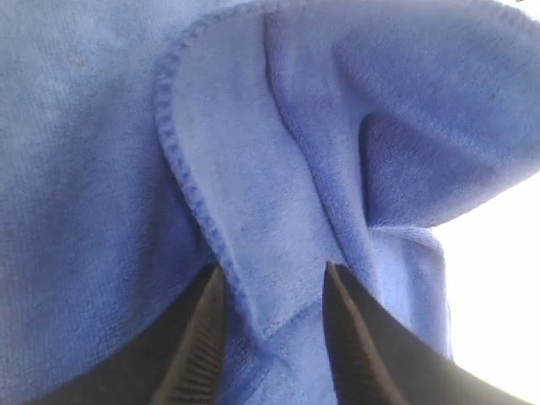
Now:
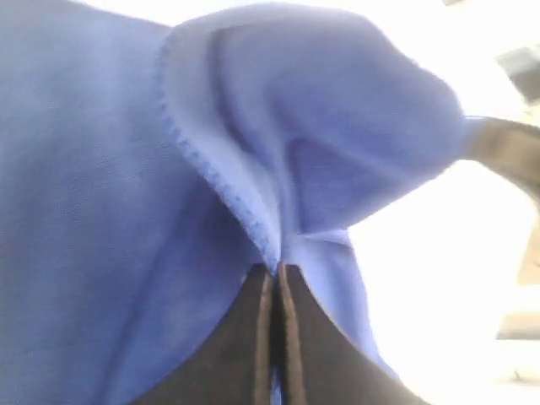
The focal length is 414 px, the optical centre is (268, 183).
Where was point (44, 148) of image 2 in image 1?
[111, 89]
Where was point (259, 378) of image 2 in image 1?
on the gripper
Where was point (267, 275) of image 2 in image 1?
on the gripper
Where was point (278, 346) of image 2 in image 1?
on the gripper
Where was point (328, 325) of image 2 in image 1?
on the gripper
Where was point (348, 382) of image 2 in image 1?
on the gripper
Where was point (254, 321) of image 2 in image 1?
on the gripper
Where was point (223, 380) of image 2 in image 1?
on the gripper
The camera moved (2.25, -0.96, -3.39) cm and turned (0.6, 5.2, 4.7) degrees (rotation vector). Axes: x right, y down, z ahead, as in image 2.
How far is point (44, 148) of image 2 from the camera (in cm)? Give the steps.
Match in image 1: (111, 89)
Lens distortion: small
Corrected for the turn = (111, 89) rotated by (-0.6, -5.2, -4.7) degrees = (59, 105)
Parallax in y = 105 - 148 = -43 px
Pixels from centre = 105 - 183 = -78 px
Depth = (focal length * move down - pixels from centre * move ahead) / parallax = (414 * (-0.96) - (-78) * (-3.39)) / (-43) = (-397.44 - 264.42) / (-43) = -661.86 / (-43) = 15.4 cm
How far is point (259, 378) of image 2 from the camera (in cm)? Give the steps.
Match in image 1: it moves with the camera, so can't triangulate
Estimated depth: about 6.6 cm
